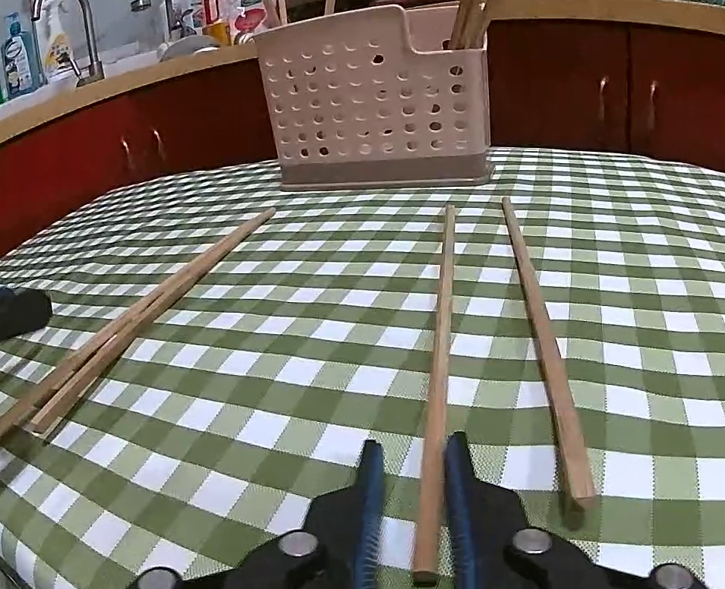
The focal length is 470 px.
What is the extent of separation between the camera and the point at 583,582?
0.194 ft

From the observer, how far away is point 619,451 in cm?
11.2

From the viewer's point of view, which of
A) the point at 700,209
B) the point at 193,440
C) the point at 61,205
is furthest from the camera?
the point at 61,205

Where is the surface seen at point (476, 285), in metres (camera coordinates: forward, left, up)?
(0.208, -0.051, 0.004)

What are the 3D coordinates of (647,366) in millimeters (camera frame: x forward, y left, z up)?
(141, -100, -24)

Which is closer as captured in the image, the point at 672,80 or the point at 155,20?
the point at 672,80

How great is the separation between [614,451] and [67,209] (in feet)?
2.767

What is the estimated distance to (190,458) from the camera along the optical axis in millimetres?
140

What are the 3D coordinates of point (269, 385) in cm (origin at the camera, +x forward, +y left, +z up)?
(16.6, 3.4, -3.2)

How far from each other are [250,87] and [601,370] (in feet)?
3.090

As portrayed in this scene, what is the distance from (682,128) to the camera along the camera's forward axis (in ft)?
1.573

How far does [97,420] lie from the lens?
0.165 m

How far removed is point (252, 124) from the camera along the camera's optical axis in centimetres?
92.7

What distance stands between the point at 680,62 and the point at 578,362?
543 mm

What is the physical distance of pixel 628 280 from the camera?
0.192 metres

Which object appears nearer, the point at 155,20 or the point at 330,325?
the point at 330,325

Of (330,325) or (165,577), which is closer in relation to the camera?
(165,577)

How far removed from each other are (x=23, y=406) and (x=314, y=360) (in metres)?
0.154

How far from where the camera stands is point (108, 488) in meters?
0.131

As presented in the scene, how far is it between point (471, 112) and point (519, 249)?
142 mm

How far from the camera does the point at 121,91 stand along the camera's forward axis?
0.694m

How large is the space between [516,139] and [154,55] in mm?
1134

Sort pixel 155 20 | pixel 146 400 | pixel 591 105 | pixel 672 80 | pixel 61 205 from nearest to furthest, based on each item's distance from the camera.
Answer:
pixel 146 400, pixel 672 80, pixel 591 105, pixel 61 205, pixel 155 20
